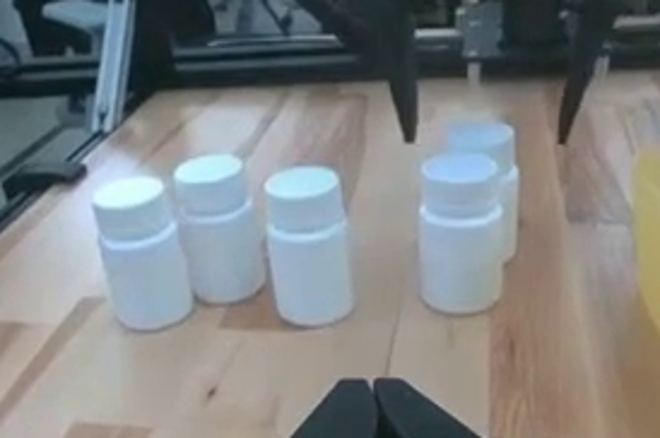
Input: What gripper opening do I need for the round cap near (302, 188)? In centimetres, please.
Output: 3.3 centimetres
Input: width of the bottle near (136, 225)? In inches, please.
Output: 1.5 inches
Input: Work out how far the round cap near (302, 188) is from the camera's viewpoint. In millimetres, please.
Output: 359 millimetres
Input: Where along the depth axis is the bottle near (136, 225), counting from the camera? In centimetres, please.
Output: 37.1 centimetres
